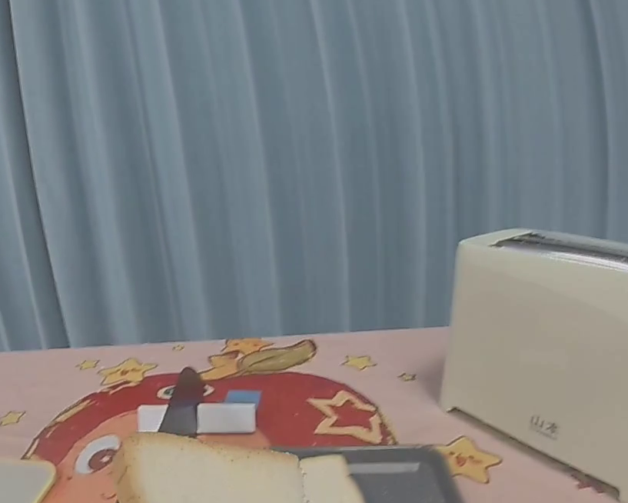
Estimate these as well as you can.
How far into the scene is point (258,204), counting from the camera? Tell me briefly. 1048mm or so.
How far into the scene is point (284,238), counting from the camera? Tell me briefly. 1070mm or so.
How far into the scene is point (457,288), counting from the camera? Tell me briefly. 369mm or so.
